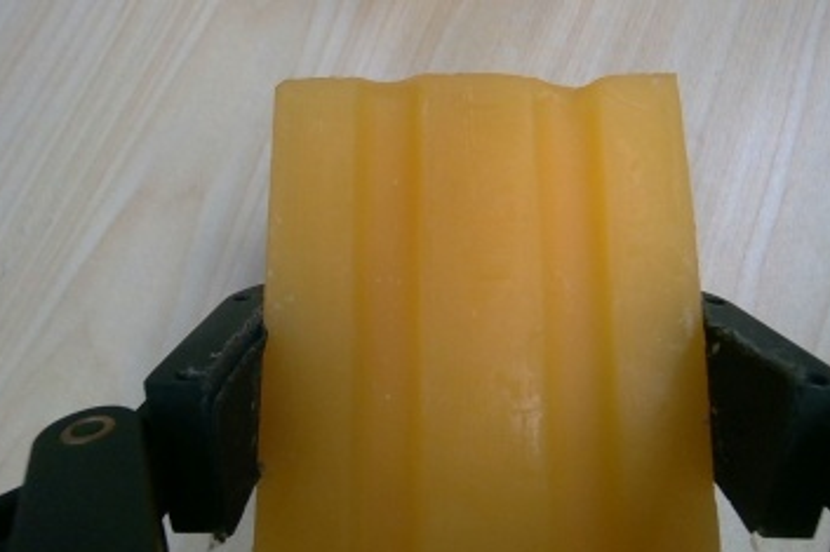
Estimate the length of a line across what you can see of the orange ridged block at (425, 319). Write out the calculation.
Physical span ≈ 6.7 cm
Edge pixels: (266, 319), (699, 319)
Span in pixels = 699 − 266 = 433 px
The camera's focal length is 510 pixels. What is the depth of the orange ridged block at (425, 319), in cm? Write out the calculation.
Depth = focal length × physical span ÷ span in pixels = 510 × 6.7 ÷ 433 = 7.9 cm
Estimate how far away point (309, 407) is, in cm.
7.7
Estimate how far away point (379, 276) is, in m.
0.079
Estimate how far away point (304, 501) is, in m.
0.076
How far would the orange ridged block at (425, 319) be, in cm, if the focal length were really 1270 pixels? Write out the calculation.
Depth = focal length × physical span ÷ span in pixels = 1270 × 6.7 ÷ 433 = 19.7 cm
